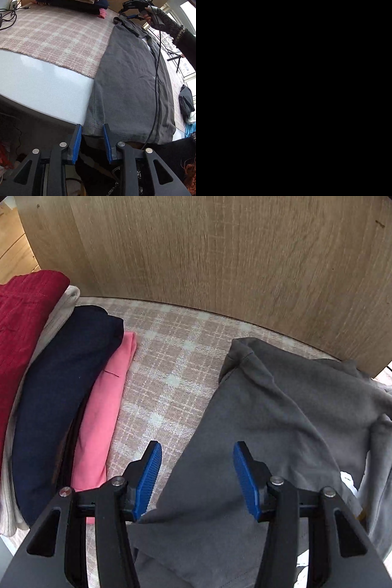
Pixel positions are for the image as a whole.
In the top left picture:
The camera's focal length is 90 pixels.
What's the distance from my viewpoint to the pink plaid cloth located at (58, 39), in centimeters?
Approximately 15 centimeters.
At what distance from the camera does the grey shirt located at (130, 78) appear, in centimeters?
The camera is 20 centimeters from the grey shirt located at (130, 78).
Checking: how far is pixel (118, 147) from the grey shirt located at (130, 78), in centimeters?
Looks like 17 centimeters.
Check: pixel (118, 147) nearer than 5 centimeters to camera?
No.
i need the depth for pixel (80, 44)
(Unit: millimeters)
About 168 millimeters from the camera.
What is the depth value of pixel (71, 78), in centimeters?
I'd estimate 14 centimeters.
